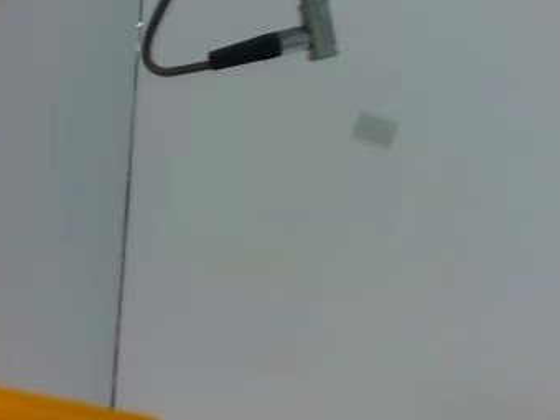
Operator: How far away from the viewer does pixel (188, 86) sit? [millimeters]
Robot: 790 mm
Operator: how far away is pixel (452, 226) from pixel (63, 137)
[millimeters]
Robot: 286 mm
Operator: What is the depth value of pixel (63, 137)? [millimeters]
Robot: 718 mm
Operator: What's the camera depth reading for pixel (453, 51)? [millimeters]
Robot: 723 mm
